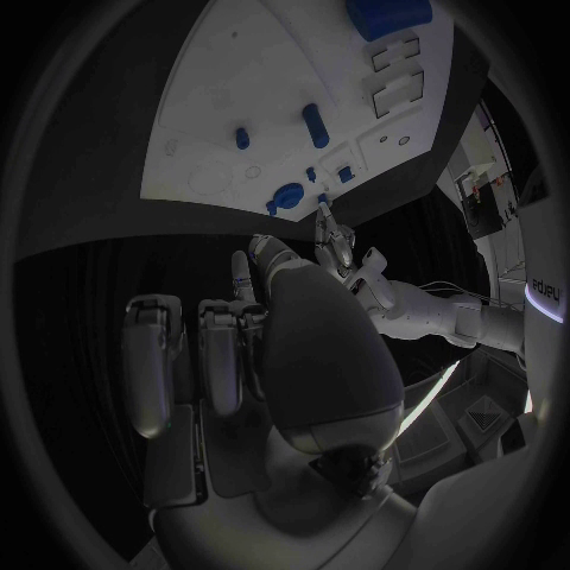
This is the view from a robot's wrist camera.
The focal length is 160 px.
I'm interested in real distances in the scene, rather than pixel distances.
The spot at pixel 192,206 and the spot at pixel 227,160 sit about ten centimetres from each other.
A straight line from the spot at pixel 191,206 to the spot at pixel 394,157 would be thirty-nine centimetres long.
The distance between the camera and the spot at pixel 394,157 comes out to twenty-three centimetres.
